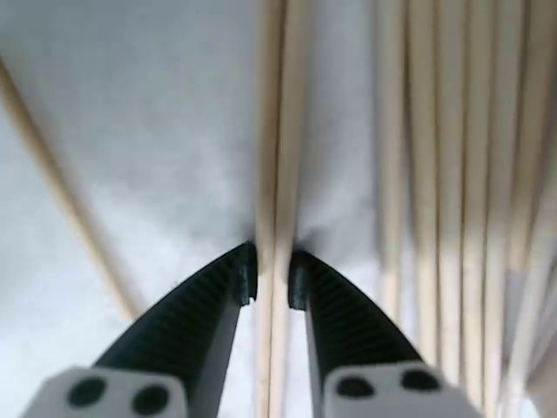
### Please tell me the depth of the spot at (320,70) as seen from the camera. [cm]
11.3 centimeters

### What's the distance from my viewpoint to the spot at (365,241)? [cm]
13.8 centimeters

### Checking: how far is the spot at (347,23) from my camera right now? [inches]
4.2 inches

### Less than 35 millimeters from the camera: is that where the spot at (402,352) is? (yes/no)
no

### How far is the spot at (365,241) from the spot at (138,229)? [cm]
8.0 centimeters

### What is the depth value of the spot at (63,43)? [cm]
10.9 centimeters

